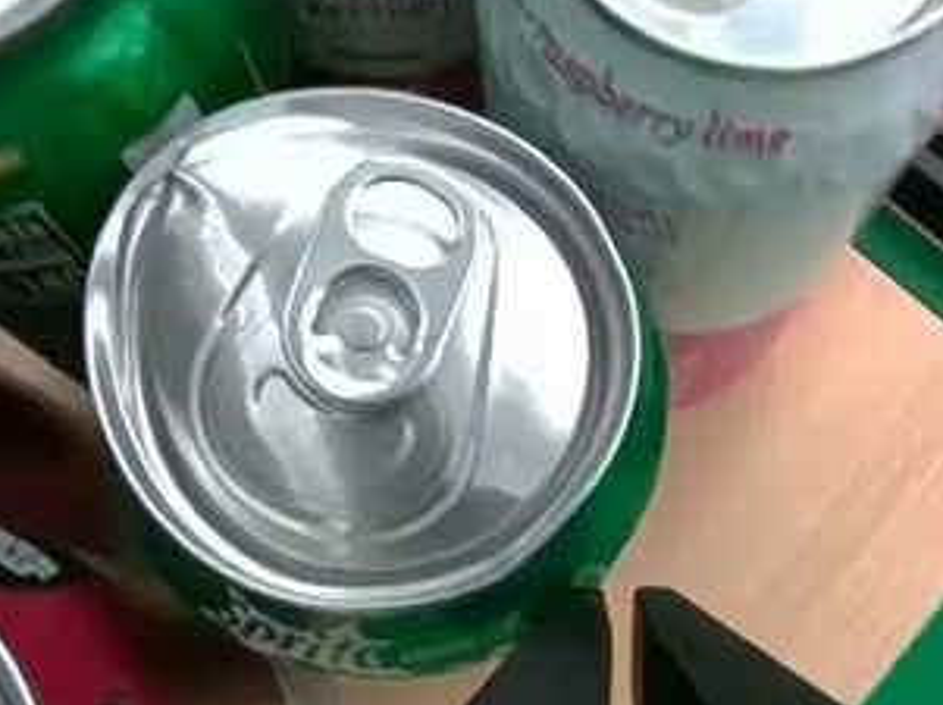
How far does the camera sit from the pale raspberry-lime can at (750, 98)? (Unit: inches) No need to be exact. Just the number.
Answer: 4
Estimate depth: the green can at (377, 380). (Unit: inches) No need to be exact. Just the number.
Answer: 4
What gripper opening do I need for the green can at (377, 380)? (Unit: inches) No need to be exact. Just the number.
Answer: 2
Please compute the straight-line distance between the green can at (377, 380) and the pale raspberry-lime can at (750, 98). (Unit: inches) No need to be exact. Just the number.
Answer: 2
